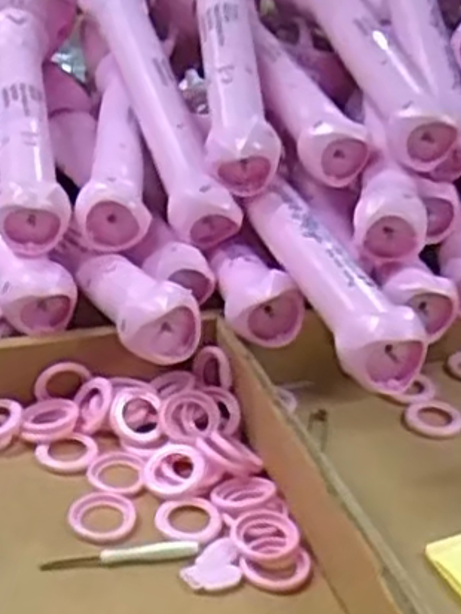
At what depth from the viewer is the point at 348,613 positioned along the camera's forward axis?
0.492 metres

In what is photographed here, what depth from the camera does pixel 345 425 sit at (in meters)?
0.640

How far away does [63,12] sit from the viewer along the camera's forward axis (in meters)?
0.799

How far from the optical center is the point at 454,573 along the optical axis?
1.703ft

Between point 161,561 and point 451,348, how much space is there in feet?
0.983

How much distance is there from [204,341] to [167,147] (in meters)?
0.140

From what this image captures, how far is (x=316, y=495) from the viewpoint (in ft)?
1.713

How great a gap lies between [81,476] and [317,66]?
0.408 m

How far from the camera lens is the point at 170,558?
0.517m

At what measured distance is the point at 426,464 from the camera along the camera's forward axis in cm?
60.4

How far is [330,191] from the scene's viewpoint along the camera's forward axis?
703mm

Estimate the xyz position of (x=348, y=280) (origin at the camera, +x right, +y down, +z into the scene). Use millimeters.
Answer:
(68, -15, 570)

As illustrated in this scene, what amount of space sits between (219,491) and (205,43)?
333 millimetres

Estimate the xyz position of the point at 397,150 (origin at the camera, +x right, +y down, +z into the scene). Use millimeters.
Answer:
(109, -102, 650)

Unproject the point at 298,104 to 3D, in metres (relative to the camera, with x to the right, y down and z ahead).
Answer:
(0.048, -0.142, 0.701)

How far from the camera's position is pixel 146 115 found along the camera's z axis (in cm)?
70.6

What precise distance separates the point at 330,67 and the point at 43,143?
0.877ft
